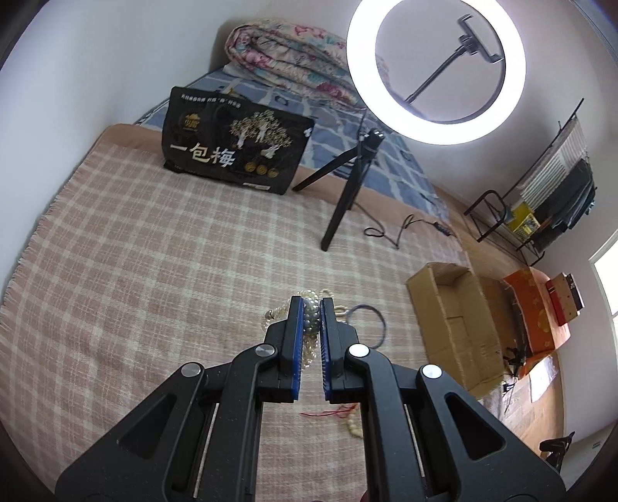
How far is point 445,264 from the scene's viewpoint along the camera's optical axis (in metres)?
0.41

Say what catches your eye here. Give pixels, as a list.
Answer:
- white pearl necklace (312, 315)

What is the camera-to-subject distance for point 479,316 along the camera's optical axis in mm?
395

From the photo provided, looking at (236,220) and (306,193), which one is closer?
(236,220)

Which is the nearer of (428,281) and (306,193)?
(428,281)

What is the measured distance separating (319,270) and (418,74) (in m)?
1.54

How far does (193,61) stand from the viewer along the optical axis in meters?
0.57

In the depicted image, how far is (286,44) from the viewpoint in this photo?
695 millimetres

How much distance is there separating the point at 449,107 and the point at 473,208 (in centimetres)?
108.1

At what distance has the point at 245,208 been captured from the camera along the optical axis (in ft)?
1.21

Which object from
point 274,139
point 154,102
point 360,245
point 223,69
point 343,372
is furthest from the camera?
point 223,69

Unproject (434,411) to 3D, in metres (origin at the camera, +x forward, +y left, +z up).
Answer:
(0.050, -0.037, -0.050)

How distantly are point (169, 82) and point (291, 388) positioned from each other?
2.601ft

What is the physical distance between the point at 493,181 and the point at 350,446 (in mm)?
2455

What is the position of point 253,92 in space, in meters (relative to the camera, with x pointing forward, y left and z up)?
(0.732, 0.204, 0.553)

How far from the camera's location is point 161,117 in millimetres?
457

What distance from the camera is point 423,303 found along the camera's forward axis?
0.37 meters

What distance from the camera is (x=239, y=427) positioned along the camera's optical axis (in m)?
0.05
